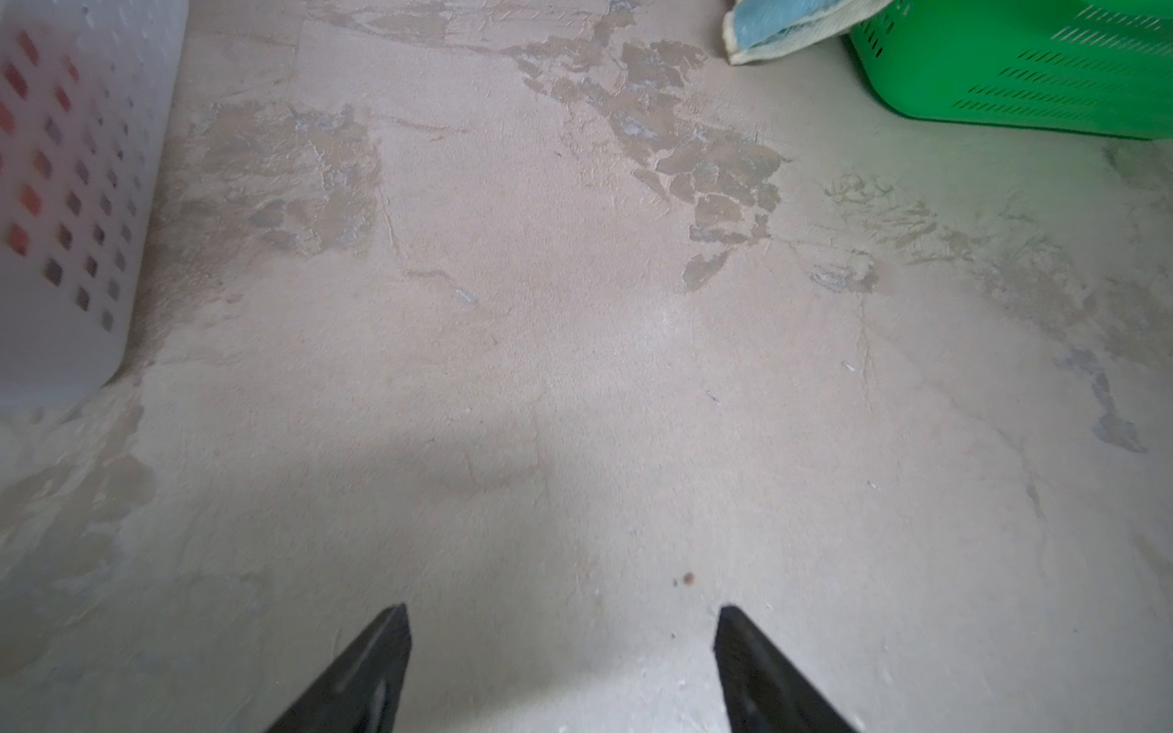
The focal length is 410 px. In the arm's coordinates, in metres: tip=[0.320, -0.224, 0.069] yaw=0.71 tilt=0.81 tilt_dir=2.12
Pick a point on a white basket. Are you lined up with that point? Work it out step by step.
White basket: pixel (87, 54)
Where the gripper would land if it went straight down: (532, 560)
Error right in the picture ≈ -0.141 m
Error up in the picture ≈ 0.136 m
Picture right, in the arm's axes = (cos(yaw), sin(yaw)) = (cos(0.71), sin(0.71)) = (0.758, 0.652)
Picture up, in the arm's axes = (-sin(yaw), cos(yaw)) = (-0.652, 0.758)
Move = error right × picture right + error up × picture up = -0.141 × (0.758, 0.652) + 0.136 × (-0.652, 0.758) = (-0.196, 0.011) m
New position = tip + move = (0.320, -0.224) + (-0.196, 0.011) = (0.124, -0.213) m
Length of the move = √((-0.196)² + 0.011²) = 0.196 m
Lined up (within 0.02 m)? 0.196 ≥ 0.02, so no
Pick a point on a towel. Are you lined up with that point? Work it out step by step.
Towel: pixel (767, 29)
Where the gripper would land if it went straight down: (532, 560)
Error right in the picture ≈ 0.137 m
Error up in the picture ≈ 0.275 m
Picture right, in the arm's axes = (cos(yaw), sin(yaw)) = (cos(0.71), sin(0.71)) = (0.758, 0.652)
Picture up, in the arm's axes = (-sin(yaw), cos(yaw)) = (-0.652, 0.758)
Move = error right × picture right + error up × picture up = 0.137 × (0.758, 0.652) + 0.275 × (-0.652, 0.758) = (-0.075, 0.298) m
New position = tip + move = (0.320, -0.224) + (-0.075, 0.298) = (0.245, 0.074) m
Length of the move = √((-0.075)² + 0.298²) = 0.307 m
Lined up (within 0.02 m)? 0.307 ≥ 0.02, so no
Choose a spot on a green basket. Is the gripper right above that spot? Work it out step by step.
Green basket: pixel (947, 57)
Where the gripper would land if it went straight down: (532, 560)
Error right in the picture ≈ 0.238 m
Error up in the picture ≈ 0.251 m
Picture right, in the arm's axes = (cos(yaw), sin(yaw)) = (cos(0.71), sin(0.71)) = (0.758, 0.652)
Picture up, in the arm's axes = (-sin(yaw), cos(yaw)) = (-0.652, 0.758)
Move = error right × picture right + error up × picture up = 0.238 × (0.758, 0.652) + 0.251 × (-0.652, 0.758) = (0.017, 0.345) m
New position = tip + move = (0.320, -0.224) + (0.017, 0.345) = (0.337, 0.121) m
Length of the move = √(0.017² + 0.345²) = 0.345 m
Lined up (within 0.02 m)? 0.345 ≥ 0.02, so no
